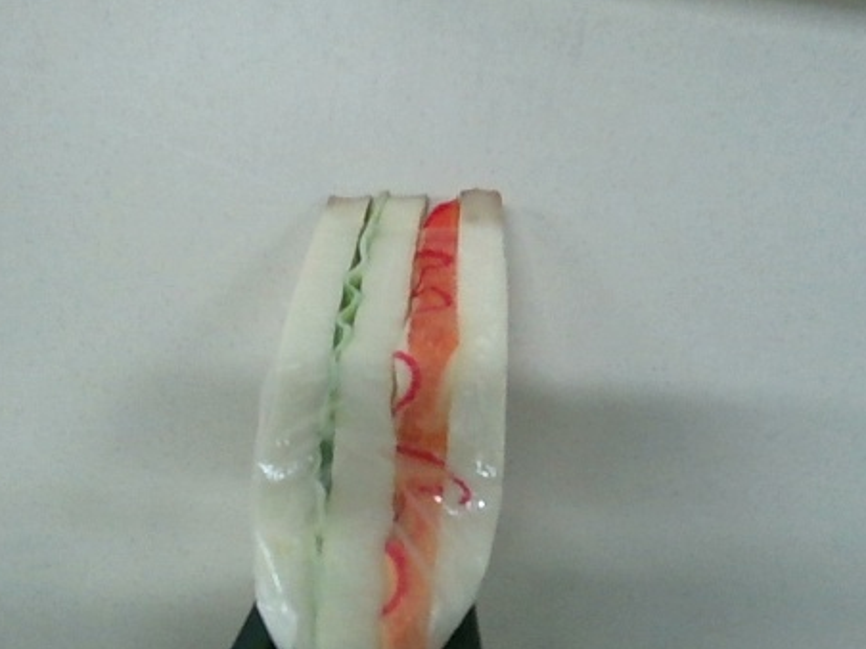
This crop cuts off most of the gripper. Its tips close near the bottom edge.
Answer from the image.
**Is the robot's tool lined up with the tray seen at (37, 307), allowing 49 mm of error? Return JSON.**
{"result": false}

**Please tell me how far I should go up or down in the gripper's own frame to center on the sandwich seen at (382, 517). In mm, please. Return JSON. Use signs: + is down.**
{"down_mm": -34}

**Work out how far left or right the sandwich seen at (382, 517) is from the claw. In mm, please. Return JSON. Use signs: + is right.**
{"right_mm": 4}

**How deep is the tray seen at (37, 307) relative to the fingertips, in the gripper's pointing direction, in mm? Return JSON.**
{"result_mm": 48}

